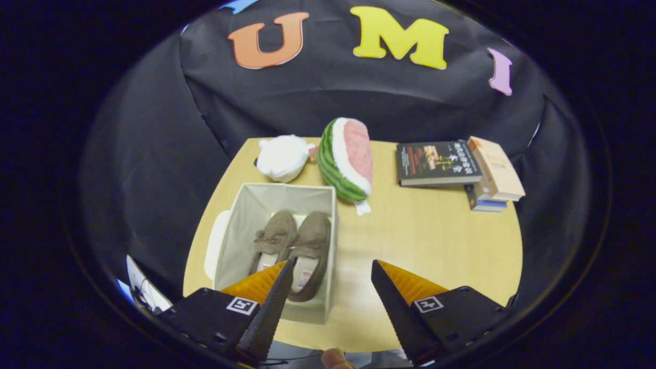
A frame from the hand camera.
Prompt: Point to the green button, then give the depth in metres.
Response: Green button not found

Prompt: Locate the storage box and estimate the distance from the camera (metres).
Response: column 247, row 208, 0.333 m

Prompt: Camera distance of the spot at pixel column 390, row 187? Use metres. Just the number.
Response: 0.490

